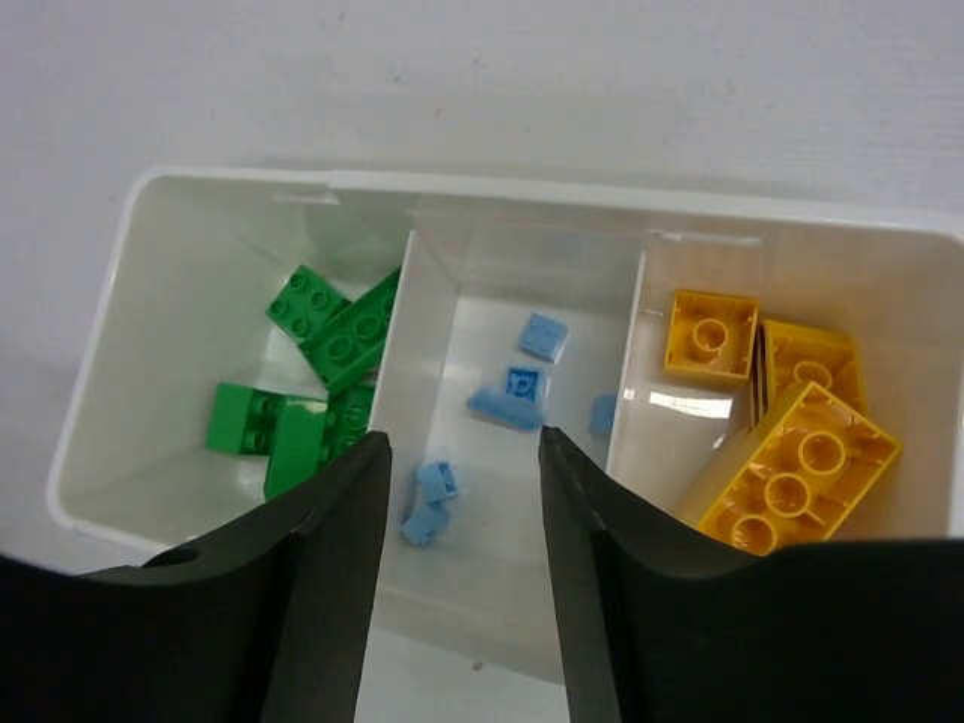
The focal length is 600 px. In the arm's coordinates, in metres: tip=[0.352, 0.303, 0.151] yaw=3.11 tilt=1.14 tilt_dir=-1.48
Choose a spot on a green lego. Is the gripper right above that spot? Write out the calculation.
Green lego: pixel (306, 302)
Going straight down, the gripper lands at: (547, 473)
Error right in the image ≈ -0.110 m
Error up in the image ≈ 0.084 m
Image right, in the arm's axes = (cos(yaw), sin(yaw)) = (cos(3.11), sin(3.11)) = (-1.000, 0.032)
Image up, in the arm's axes = (-sin(yaw), cos(yaw)) = (-0.032, -1.000)
Move = error right × image right + error up × image up = -0.110 × (-1.000, 0.032) + 0.084 × (-0.032, -1.000) = (0.107, -0.088) m
New position = tip + move = (0.352, 0.303) + (0.107, -0.088) = (0.459, 0.215) m
Distance to move = √(0.107² + (-0.088)²) = 0.139 m
Lined up (within 0.02 m)? 0.139 ≥ 0.02, so no
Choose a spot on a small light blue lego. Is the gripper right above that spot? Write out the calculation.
Small light blue lego: pixel (544, 335)
Going straight down, the gripper lands at: (547, 473)
Error right in the image ≈ 0.004 m
Error up in the image ≈ 0.058 m
Image right, in the arm's axes = (cos(yaw), sin(yaw)) = (cos(3.11), sin(3.11)) = (-1.000, 0.032)
Image up, in the arm's axes = (-sin(yaw), cos(yaw)) = (-0.032, -1.000)
Move = error right × image right + error up × image up = 0.004 × (-1.000, 0.032) + 0.058 × (-0.032, -1.000) = (-0.006, -0.058) m
New position = tip + move = (0.352, 0.303) + (-0.006, -0.058) = (0.346, 0.245) m
Distance to move = √((-0.006)² + (-0.058)²) = 0.058 m
Lined up (within 0.02 m)? 0.058 ≥ 0.02, so no
